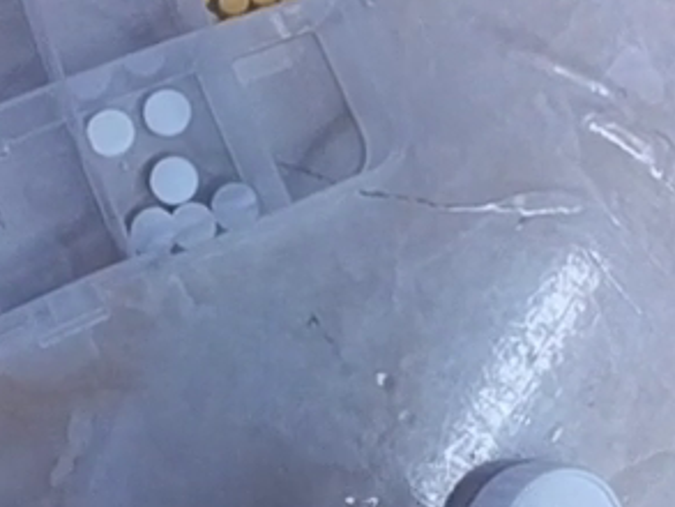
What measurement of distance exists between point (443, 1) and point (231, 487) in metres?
0.104

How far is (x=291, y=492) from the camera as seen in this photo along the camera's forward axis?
0.139 metres

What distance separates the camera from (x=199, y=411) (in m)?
0.136

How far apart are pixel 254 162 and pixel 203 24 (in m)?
0.028

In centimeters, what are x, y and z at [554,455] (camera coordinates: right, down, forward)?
(4.2, 4.0, 15.4)

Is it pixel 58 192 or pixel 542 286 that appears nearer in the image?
pixel 58 192

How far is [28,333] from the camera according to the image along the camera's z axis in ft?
0.398

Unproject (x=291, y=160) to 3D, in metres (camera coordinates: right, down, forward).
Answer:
(-0.008, -0.017, 0.147)

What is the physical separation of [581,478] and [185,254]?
81 mm

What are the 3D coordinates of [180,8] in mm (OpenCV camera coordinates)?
(-30, -45, 145)

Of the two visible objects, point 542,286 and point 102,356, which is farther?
point 542,286

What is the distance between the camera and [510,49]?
0.165 metres

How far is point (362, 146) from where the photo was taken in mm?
152

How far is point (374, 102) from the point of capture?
0.504 ft

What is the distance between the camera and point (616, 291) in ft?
0.536

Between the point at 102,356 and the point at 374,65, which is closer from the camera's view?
the point at 102,356

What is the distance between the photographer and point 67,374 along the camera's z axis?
13.1 cm

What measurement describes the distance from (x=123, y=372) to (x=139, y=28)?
0.061m

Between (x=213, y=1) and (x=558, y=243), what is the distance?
0.083 metres

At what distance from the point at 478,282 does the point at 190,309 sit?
0.055 m

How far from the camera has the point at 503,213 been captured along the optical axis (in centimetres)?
15.8
